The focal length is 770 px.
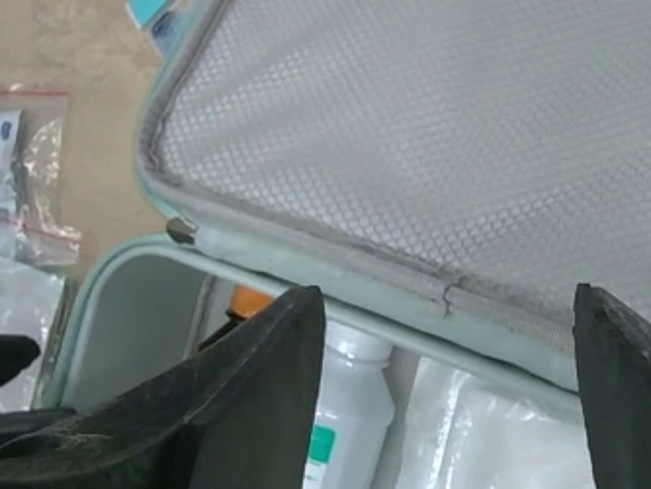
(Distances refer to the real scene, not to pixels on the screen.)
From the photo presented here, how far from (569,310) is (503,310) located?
0.021 meters

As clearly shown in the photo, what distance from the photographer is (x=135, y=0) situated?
0.425 m

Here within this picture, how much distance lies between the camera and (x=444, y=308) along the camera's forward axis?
25.2 centimetres

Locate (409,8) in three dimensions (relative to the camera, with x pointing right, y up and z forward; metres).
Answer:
(0.031, 0.088, 0.283)

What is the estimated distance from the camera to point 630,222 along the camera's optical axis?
235 mm

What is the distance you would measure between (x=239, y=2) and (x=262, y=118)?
0.061 meters

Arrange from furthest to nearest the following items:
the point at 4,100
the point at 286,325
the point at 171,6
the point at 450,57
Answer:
the point at 4,100 > the point at 171,6 > the point at 450,57 > the point at 286,325

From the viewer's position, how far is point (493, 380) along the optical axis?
25.2cm

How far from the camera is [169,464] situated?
0.075m

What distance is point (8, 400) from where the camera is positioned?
44.5 centimetres

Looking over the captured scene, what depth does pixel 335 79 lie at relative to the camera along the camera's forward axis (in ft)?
0.948

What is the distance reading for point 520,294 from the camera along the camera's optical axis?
0.782 ft

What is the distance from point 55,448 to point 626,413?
0.069 m

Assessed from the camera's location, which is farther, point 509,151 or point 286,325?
point 509,151

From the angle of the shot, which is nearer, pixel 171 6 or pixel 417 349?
pixel 417 349

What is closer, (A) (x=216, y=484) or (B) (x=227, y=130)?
(A) (x=216, y=484)

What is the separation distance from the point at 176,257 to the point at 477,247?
0.401 feet

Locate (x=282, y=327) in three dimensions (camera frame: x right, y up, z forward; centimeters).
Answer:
(-0.6, -1.3, 12.1)

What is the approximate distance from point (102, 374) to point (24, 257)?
14.0 cm

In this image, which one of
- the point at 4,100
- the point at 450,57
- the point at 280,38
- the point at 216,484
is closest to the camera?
the point at 216,484

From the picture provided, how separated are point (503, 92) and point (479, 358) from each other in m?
0.094

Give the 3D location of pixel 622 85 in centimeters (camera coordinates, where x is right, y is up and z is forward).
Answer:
(10.2, 5.5, 25.2)

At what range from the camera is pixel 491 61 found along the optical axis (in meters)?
0.272
